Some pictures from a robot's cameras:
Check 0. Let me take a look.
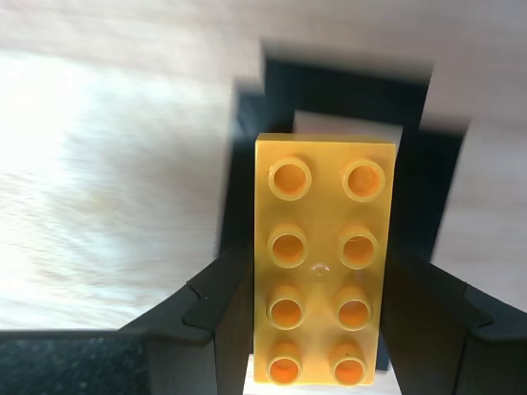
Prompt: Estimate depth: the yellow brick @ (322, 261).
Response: The estimated depth of the yellow brick @ (322, 261) from the camera is 0.090 m.

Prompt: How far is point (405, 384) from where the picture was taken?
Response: The camera depth at point (405, 384) is 0.081 m.

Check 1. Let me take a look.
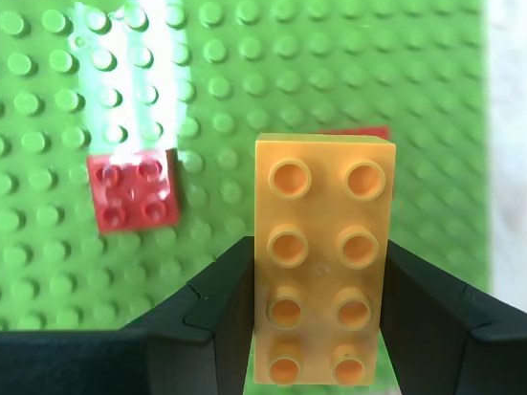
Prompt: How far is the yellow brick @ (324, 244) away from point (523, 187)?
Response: The distance separating the yellow brick @ (324, 244) and point (523, 187) is roughly 0.174 m.

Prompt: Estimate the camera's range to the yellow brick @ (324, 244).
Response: Relative to the camera, the yellow brick @ (324, 244) sits at a depth of 0.088 m.

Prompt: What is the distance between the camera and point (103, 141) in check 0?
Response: From the lens, point (103, 141) in check 0 is about 0.123 m away.

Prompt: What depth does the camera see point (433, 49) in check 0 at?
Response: From the lens, point (433, 49) in check 0 is about 0.110 m away.

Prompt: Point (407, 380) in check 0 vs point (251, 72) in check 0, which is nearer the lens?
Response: Of point (407, 380) in check 0 and point (251, 72) in check 0, the one in front from the camera's view is point (407, 380) in check 0.

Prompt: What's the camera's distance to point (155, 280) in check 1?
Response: In camera coordinates, point (155, 280) in check 1 has a depth of 0.185 m.

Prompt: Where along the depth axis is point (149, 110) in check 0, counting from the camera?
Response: Point (149, 110) in check 0 is at a depth of 0.120 m.

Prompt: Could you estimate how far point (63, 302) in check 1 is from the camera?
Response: Relative to the camera, point (63, 302) in check 1 sits at a depth of 0.182 m.

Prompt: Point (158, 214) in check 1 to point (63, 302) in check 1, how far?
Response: Taking depth into account, point (158, 214) in check 1 and point (63, 302) in check 1 are 0.067 m apart.

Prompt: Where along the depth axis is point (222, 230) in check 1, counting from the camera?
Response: The estimated depth of point (222, 230) in check 1 from the camera is 0.185 m.

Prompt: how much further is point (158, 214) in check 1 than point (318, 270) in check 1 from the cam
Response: The depth of point (158, 214) in check 1 exceeds that of point (318, 270) in check 1 by 0.075 m.

